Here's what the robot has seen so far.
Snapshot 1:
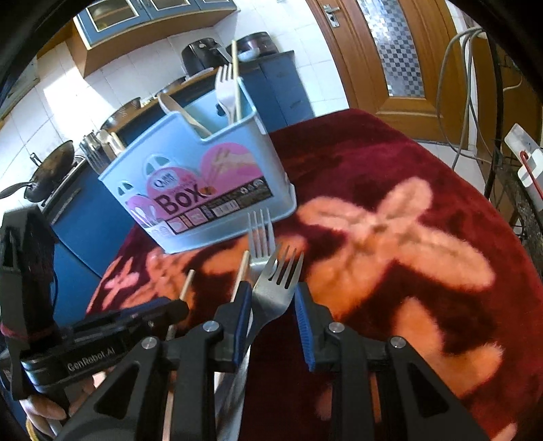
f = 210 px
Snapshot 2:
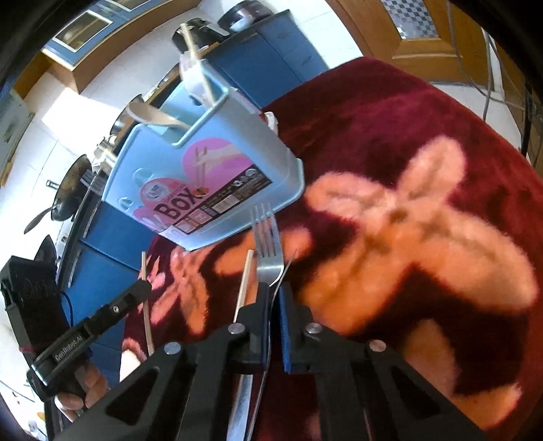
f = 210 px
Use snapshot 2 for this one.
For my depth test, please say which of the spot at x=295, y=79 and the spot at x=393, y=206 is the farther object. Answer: the spot at x=295, y=79
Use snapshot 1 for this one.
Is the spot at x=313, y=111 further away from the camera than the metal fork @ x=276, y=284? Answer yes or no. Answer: yes
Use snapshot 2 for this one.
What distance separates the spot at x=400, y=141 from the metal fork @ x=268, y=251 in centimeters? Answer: 14.2 cm
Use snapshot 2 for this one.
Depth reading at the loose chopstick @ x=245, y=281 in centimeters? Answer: 16.2 cm
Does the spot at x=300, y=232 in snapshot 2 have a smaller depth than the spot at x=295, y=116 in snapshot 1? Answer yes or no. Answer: yes
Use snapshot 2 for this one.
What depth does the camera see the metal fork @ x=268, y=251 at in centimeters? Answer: 15.9 cm
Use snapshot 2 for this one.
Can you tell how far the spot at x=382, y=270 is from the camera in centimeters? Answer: 10.0 cm
